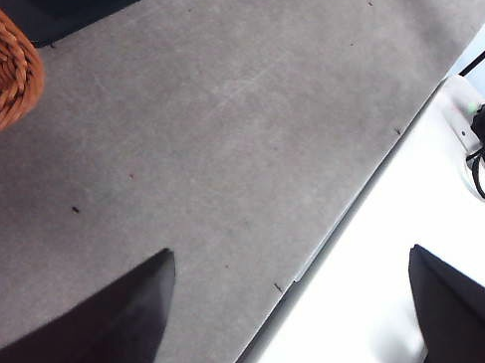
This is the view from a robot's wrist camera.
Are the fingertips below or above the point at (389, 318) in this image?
above
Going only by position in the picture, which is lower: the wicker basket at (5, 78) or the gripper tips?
the gripper tips
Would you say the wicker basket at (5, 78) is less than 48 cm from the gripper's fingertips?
yes
